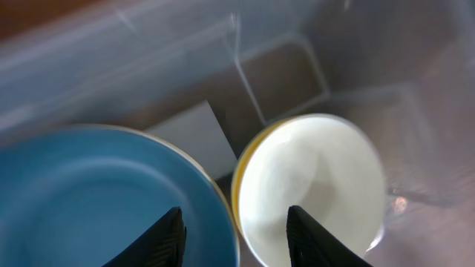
Prompt: To grab the blue bowl @ (x=94, y=179), do I steer left or right?
Response: Left.

Prompt: How far ahead of your fingertips is the blue bowl @ (x=94, y=179), counting only the way the gripper faces?
Response: 9 cm.

